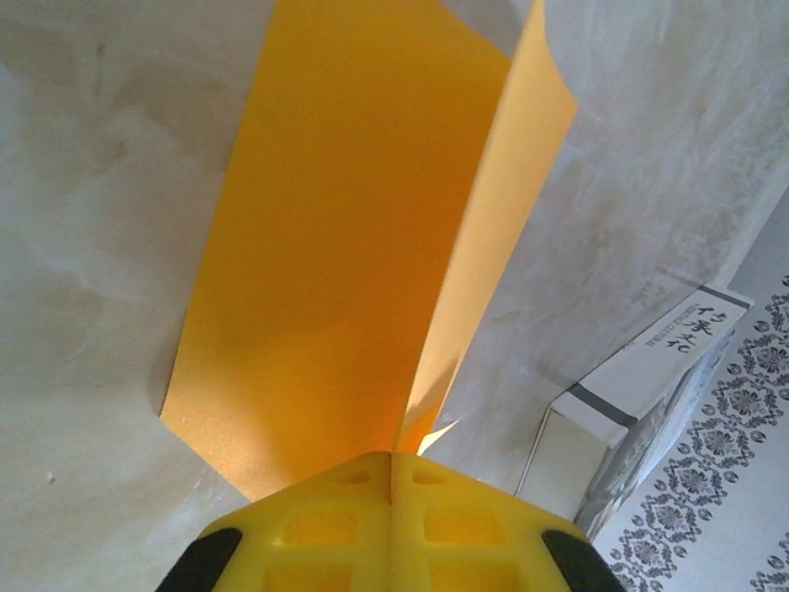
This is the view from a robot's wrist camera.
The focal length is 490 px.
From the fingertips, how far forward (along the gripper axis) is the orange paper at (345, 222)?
3.4 centimetres.
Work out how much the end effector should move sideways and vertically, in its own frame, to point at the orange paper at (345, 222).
1.0 centimetres to the left; 4.0 centimetres up.
